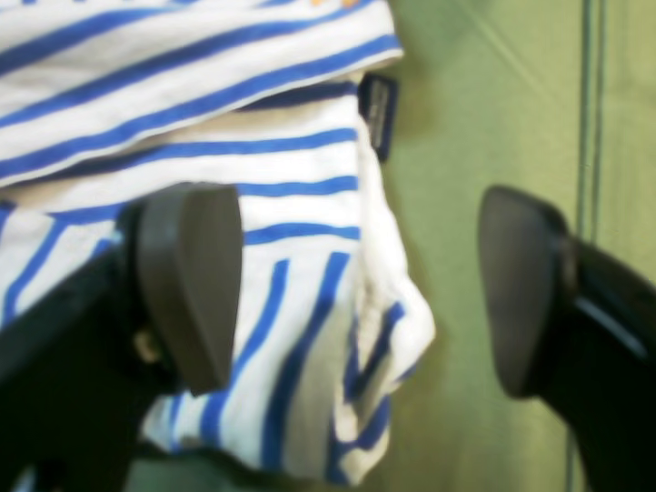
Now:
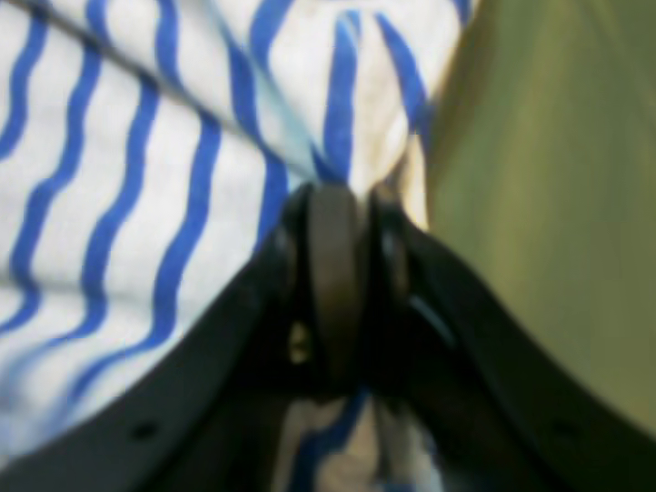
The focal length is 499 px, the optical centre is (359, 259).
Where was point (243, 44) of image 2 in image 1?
out of view
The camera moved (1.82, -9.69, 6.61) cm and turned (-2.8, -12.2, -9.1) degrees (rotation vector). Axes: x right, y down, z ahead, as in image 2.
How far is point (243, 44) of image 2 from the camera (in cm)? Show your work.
Same point in image 1: out of view, so can't triangulate
Depth ≈ 12.2 cm
